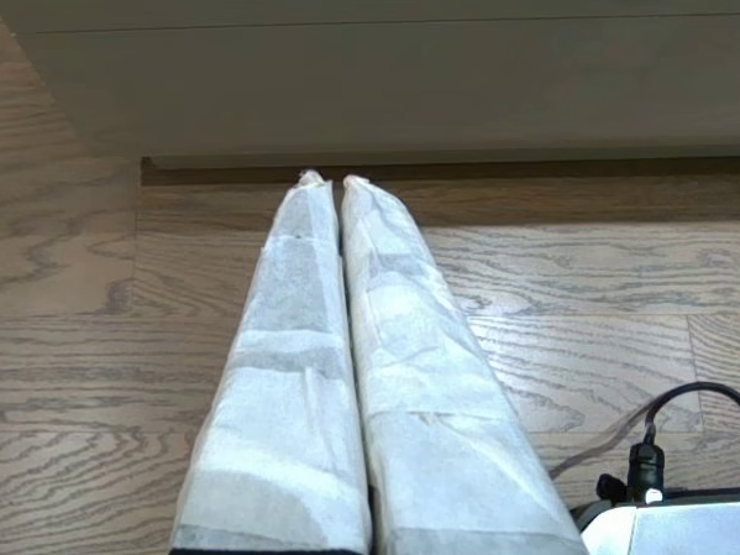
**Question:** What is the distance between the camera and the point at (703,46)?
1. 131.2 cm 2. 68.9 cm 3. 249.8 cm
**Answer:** 2

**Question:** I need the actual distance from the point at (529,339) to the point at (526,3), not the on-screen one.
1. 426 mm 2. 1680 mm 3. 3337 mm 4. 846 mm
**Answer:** 1

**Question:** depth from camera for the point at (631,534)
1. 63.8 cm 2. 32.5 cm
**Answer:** 1

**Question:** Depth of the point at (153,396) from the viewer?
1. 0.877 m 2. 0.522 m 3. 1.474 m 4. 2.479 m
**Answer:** 1

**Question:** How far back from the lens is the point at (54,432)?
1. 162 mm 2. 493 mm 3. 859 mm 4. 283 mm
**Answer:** 3

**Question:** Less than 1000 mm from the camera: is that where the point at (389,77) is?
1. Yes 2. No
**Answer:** 1

